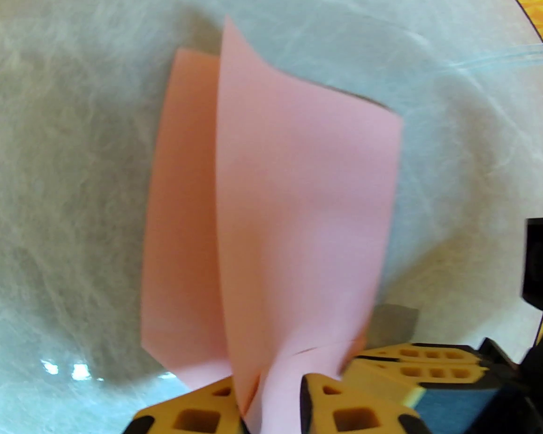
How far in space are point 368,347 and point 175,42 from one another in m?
0.152

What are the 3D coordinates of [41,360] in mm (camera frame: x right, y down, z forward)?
(-78, 48, 75)

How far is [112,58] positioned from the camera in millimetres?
78

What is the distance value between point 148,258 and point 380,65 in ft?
0.404

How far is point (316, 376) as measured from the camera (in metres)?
0.082

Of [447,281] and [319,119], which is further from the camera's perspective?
[447,281]

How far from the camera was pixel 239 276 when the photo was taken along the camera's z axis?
104mm

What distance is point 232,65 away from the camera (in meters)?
0.095

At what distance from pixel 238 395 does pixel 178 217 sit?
5.5 cm

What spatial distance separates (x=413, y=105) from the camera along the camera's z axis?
13.5 cm

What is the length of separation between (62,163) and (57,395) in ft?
0.268

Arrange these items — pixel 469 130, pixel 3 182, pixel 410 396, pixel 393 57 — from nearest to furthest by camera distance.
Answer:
pixel 3 182
pixel 410 396
pixel 393 57
pixel 469 130

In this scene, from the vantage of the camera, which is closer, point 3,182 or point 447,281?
point 3,182

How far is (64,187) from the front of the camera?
77mm

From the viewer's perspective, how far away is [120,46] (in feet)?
0.256

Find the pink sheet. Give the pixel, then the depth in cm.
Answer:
(297, 198), 11.1 cm

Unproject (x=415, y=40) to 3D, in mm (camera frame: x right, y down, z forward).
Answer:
(77, -95, 133)

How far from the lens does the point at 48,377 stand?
76 millimetres
